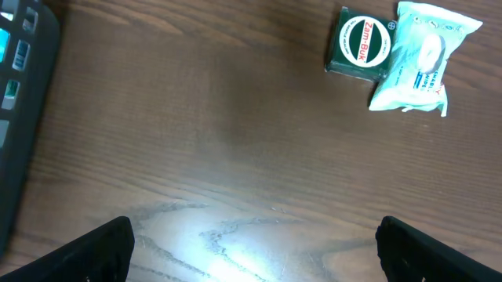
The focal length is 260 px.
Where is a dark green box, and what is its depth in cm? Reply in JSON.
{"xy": [358, 57], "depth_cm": 26.5}
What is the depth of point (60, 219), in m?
0.271
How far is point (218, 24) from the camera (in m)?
0.290
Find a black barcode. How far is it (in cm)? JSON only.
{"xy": [23, 46], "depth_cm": 22.8}
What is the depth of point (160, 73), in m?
0.285
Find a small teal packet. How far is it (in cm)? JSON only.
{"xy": [433, 30], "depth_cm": 26.2}
